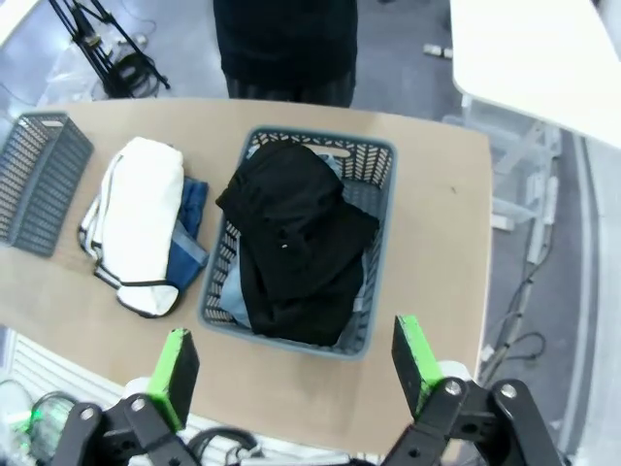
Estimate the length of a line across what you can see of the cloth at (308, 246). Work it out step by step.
Real size: about 18.0 cm
Edge pixels: (235, 226), (360, 261)
Size in the image = sqrt((360 - 235)^2 + (261 - 226)^2) = 130 px
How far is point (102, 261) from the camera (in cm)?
56.2
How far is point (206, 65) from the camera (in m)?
1.874
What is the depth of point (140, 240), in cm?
53.9
